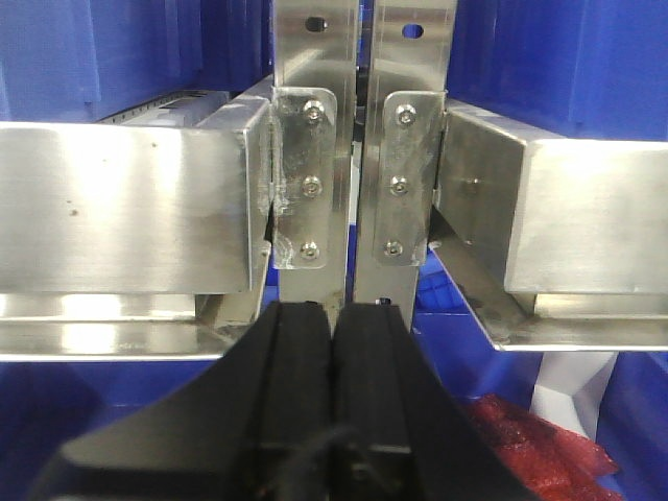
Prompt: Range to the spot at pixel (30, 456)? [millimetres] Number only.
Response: 794

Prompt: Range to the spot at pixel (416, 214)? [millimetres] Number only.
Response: 372

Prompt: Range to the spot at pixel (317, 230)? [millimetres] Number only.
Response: 339

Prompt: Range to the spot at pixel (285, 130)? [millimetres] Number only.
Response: 291

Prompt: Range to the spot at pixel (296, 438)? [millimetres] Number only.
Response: 74

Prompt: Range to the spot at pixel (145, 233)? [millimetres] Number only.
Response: 210

